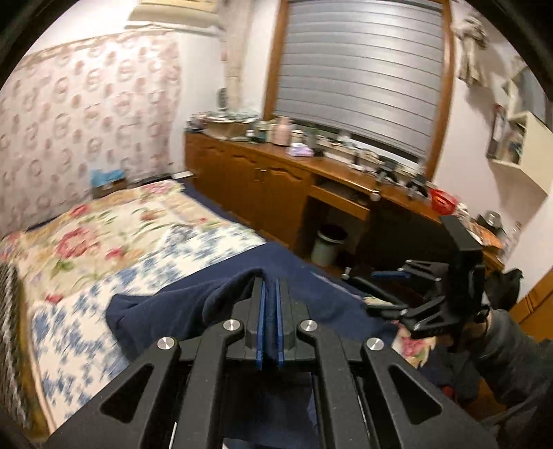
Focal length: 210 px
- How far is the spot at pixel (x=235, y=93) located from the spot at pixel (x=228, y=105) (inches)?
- 5.7 in.
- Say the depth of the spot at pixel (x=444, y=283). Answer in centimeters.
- 21.4 cm.
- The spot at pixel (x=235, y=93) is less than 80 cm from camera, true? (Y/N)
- N.
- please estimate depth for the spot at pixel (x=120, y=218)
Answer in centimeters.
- 87.5 cm.
